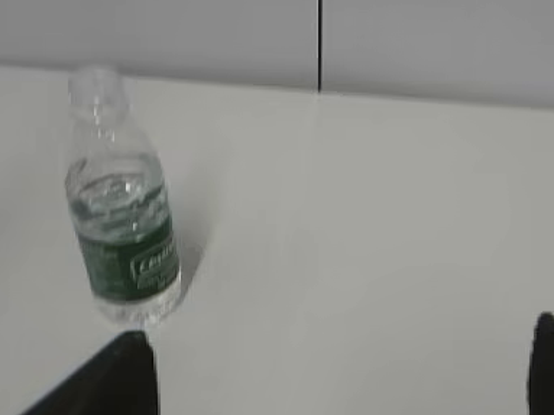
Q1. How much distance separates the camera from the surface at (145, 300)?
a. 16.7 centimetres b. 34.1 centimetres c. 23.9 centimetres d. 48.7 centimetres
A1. d

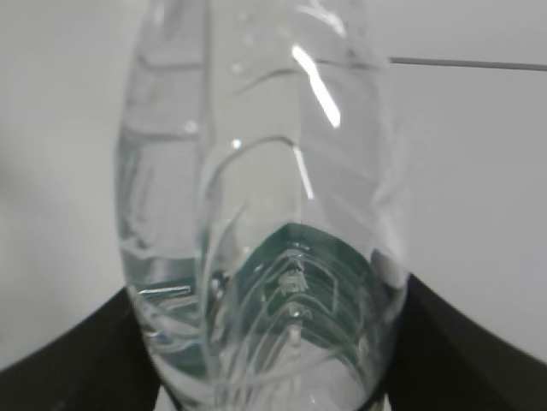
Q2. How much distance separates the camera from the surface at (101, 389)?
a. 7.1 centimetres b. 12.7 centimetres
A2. a

